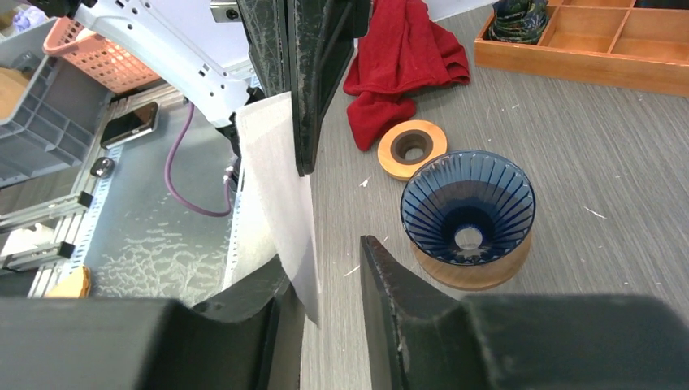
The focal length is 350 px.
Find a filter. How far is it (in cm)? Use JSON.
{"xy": [467, 207], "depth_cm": 31.1}
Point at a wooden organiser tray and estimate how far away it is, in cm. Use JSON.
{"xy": [632, 40], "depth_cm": 48.7}
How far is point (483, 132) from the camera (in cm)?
50.7
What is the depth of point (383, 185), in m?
0.523
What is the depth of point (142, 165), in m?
0.759
